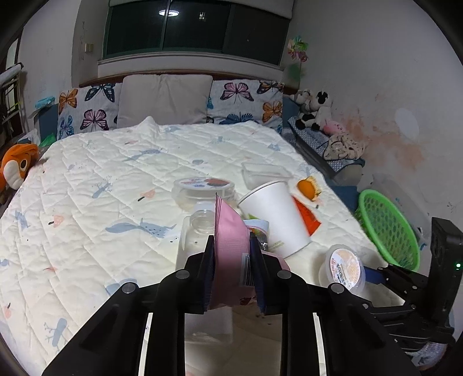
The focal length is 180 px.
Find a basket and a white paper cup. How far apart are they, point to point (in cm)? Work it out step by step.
Basket: at (378, 224), depth ≈ 41.7 cm
White paper cup: at (270, 202), depth ≈ 19.4 cm
Difference across the image ≈ 43.2 cm
Depth difference = 41.7 - 19.4 = 22.3 cm
Distance = sqrt(difference across the image^2 + depth difference^2) = sqrt(43.2^2 + 22.3^2) = 48.6 cm
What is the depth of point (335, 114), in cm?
111.0
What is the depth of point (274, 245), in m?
0.185
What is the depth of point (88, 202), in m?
0.229
